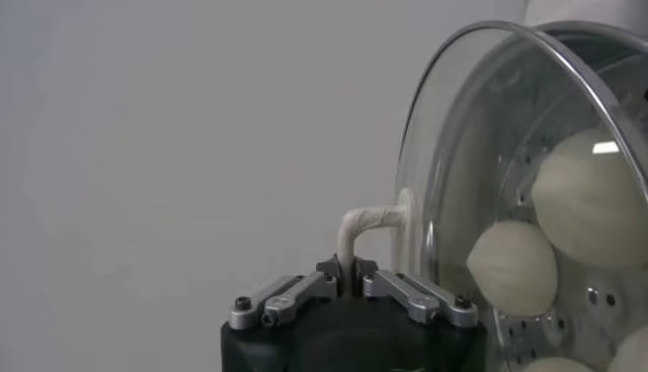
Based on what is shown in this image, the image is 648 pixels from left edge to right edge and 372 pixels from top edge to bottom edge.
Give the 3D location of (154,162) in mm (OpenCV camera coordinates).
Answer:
(-260, -38, 504)

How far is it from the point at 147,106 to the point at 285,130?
0.21 meters

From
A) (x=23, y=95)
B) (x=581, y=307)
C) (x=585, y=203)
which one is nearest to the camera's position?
(x=585, y=203)

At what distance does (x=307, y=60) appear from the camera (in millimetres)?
511

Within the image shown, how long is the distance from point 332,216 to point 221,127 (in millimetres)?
220

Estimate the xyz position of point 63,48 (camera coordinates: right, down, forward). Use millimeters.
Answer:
(-388, -206, 487)

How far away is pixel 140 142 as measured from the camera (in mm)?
501

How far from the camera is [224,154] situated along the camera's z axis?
51.1 cm

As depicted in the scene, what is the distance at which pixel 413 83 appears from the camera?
0.52 meters

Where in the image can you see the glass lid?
[461, 172]

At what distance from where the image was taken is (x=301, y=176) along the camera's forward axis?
52.3 cm

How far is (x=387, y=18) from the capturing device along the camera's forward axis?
0.51 m

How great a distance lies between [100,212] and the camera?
1.646 ft

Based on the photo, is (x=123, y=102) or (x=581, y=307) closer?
(x=581, y=307)

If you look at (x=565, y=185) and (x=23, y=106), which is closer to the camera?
(x=565, y=185)

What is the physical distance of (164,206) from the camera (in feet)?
1.67

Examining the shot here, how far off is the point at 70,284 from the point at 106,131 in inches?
9.41

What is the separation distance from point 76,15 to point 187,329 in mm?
501
